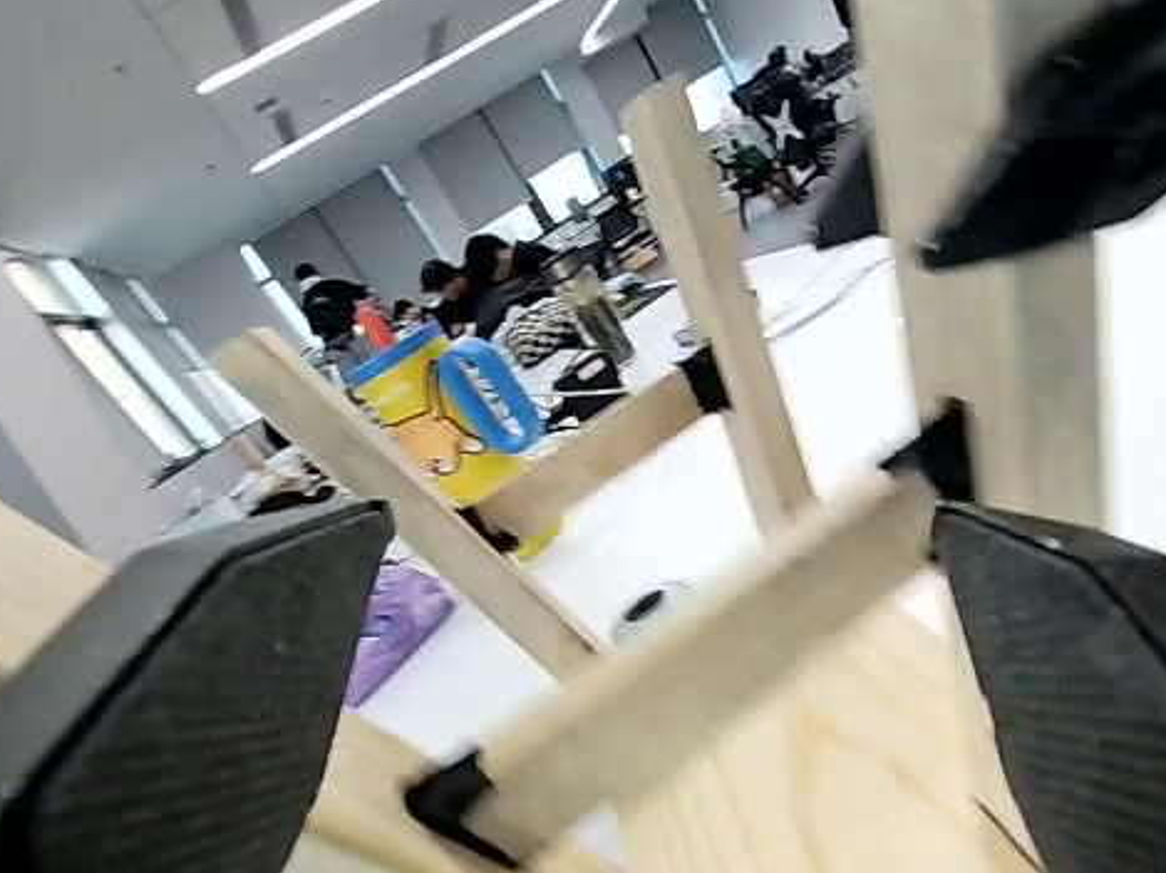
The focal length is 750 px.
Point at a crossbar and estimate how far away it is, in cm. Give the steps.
Pixel: (685, 663)
Endpoints: (668, 610), (740, 714)
Apparent size = √((740 - 668)² + (714 - 610)²) = 126 px
True size ≈ 2.8 cm
Distance from the camera = focal length · true size / apparent size = 750 · 2.8 / 126 = 16.7 cm
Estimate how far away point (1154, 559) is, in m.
0.065
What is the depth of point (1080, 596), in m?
0.068
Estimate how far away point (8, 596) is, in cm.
9.2
